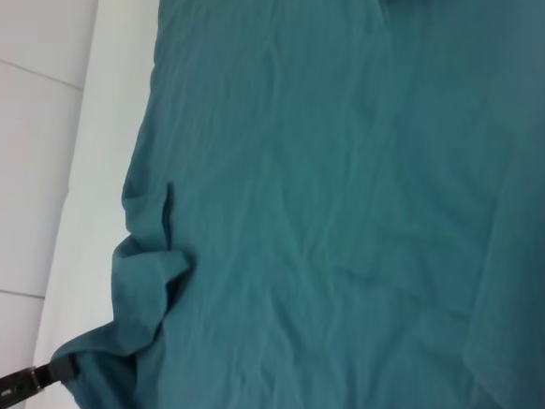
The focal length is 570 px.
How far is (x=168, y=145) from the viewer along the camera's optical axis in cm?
59.0

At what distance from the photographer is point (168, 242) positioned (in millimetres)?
524

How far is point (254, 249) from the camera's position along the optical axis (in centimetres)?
39.1

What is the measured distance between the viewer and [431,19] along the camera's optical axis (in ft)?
0.966

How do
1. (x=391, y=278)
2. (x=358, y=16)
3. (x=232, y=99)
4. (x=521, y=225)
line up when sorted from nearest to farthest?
(x=521, y=225) → (x=391, y=278) → (x=358, y=16) → (x=232, y=99)

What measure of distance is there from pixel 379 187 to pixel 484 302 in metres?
0.090

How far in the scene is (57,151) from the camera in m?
1.004

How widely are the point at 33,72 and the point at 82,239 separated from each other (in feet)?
1.241

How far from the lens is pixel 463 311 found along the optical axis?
0.237m

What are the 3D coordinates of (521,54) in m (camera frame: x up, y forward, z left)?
(0.064, 0.244, -0.107)

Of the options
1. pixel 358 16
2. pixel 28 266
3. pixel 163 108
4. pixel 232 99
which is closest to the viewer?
pixel 358 16

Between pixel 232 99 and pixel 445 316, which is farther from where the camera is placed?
pixel 232 99

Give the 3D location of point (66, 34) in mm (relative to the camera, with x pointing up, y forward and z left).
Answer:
(315, 1069, 379)

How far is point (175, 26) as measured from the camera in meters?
0.666

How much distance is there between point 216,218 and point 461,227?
0.788 ft

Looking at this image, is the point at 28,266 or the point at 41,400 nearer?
the point at 41,400

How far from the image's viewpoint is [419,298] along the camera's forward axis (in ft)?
0.845

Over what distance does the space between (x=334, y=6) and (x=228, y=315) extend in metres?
0.223

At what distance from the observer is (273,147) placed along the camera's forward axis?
403 millimetres

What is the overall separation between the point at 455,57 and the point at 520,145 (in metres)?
0.063

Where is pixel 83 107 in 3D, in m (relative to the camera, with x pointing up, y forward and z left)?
(0.172, 1.016, 0.332)

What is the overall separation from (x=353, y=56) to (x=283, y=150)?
80 mm

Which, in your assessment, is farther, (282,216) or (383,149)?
(282,216)
